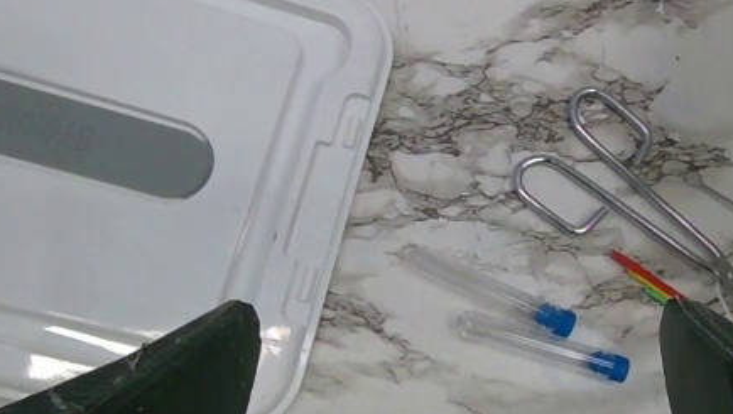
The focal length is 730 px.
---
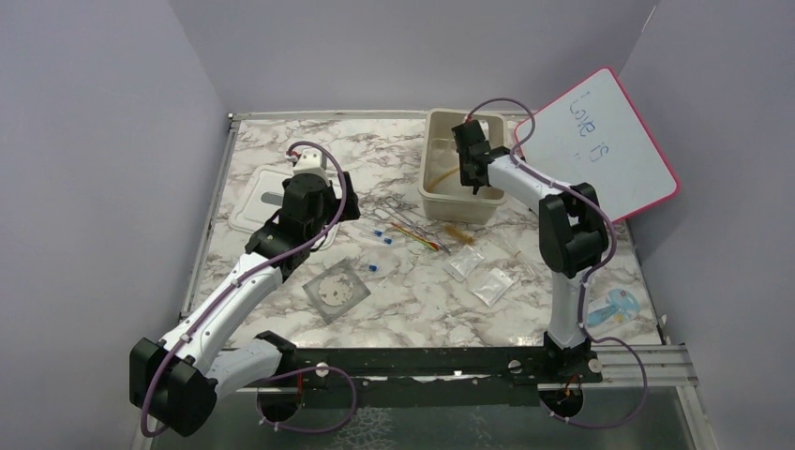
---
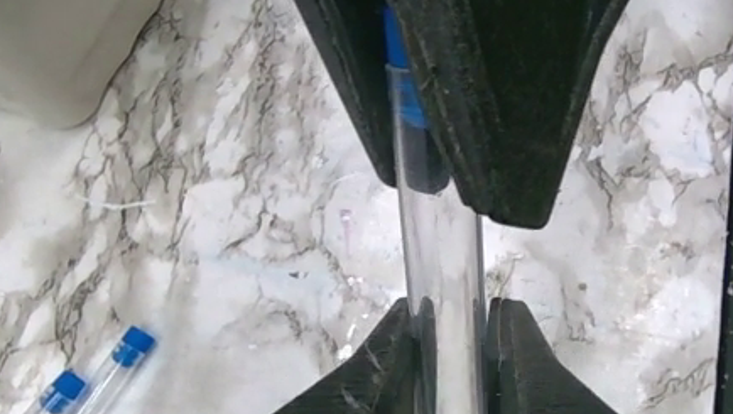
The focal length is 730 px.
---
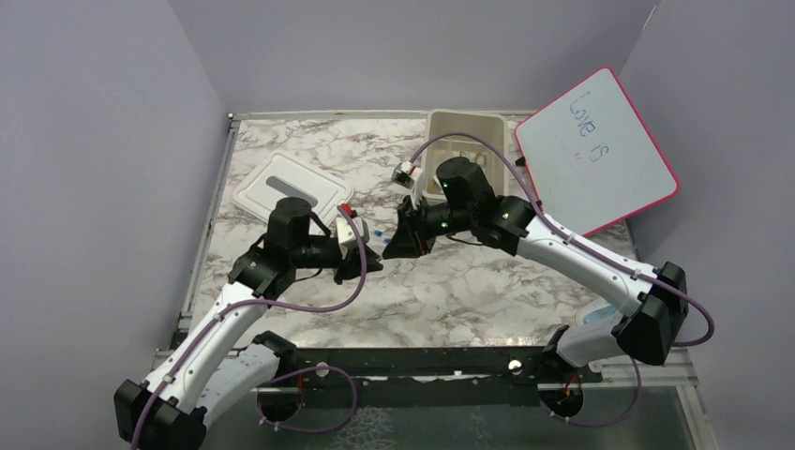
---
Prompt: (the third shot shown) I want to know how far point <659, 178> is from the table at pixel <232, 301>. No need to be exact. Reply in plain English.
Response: Between point <659, 178> and the table at pixel <232, 301>, the distance is 0.22 meters.

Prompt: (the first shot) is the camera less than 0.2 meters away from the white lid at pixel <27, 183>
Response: no

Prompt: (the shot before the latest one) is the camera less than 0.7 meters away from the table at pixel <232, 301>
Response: yes

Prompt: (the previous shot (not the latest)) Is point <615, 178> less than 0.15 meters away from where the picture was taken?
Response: no

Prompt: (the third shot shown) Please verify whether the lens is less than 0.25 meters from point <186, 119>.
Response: no

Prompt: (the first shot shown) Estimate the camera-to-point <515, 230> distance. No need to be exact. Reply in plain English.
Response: Relative to the camera, point <515, 230> sits at a depth of 0.35 meters.

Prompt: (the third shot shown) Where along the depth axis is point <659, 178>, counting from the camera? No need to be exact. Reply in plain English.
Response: The estimated depth of point <659, 178> from the camera is 0.37 meters.

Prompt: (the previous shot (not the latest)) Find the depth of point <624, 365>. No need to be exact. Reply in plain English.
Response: Point <624, 365> is at a depth of 0.33 meters.

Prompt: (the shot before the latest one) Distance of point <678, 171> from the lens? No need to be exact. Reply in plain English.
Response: The camera is separated from point <678, 171> by 0.37 meters.

